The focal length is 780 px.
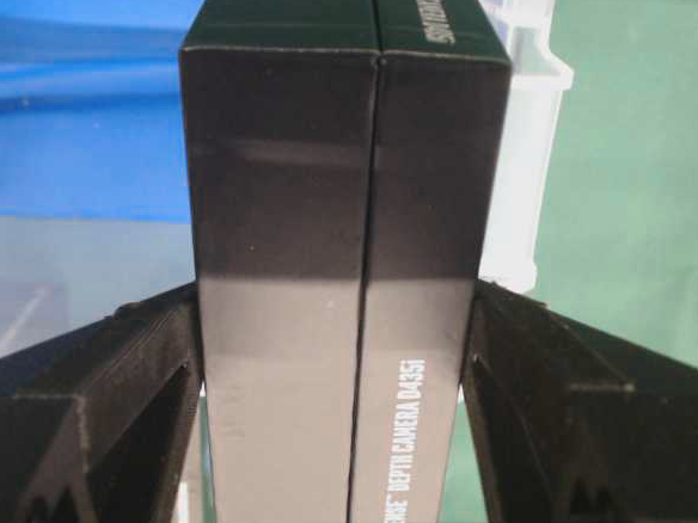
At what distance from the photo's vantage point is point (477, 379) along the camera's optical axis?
14.3 centimetres

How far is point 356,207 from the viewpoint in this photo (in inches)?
5.22

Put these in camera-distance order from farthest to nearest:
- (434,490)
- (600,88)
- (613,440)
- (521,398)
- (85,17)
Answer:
(600,88) > (85,17) > (434,490) > (521,398) > (613,440)

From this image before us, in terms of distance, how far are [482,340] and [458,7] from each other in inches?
2.32

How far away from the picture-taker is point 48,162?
0.410 meters

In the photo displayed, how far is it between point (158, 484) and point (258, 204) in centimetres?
4.9

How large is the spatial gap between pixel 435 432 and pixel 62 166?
312mm

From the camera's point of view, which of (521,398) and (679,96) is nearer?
(521,398)

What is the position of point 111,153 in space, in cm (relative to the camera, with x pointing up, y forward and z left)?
(5.7, 40.8, 12.5)

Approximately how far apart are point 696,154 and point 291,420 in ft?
1.215

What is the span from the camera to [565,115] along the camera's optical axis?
0.439 meters

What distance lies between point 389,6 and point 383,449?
8.9 cm

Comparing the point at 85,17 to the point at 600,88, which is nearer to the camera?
the point at 85,17

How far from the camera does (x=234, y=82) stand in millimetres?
118

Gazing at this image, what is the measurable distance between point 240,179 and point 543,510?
0.229 feet

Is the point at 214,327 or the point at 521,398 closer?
the point at 521,398

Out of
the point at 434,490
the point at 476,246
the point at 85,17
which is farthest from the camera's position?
the point at 85,17

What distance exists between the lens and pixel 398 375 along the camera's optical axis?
155mm

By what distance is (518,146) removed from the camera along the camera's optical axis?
10.87 inches

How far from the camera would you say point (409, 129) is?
124 mm

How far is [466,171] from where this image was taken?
0.425 feet

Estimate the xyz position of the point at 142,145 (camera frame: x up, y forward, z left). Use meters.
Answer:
(0.061, 0.407, 0.108)

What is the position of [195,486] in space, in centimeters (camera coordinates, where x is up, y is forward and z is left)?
(-12.3, 42.0, 8.4)
